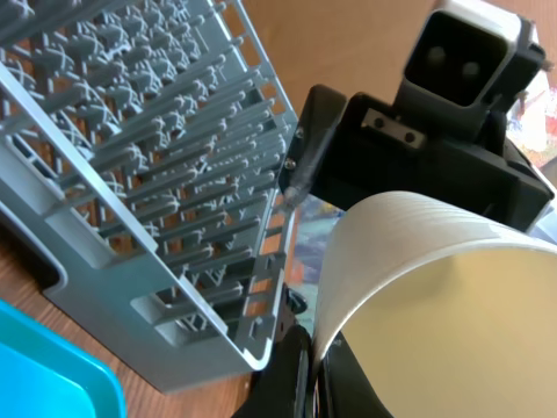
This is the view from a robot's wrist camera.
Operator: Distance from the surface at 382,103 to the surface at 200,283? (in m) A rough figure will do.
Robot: Approximately 0.32 meters.
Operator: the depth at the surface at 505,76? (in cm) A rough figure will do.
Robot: It's roughly 17 centimeters from the lens.
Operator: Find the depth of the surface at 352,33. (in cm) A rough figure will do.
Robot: Estimated at 76 centimeters.
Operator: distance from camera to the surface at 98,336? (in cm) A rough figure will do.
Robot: I'd estimate 32 centimeters.
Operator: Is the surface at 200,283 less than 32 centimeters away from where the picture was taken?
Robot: no
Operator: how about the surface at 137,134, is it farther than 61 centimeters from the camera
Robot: no
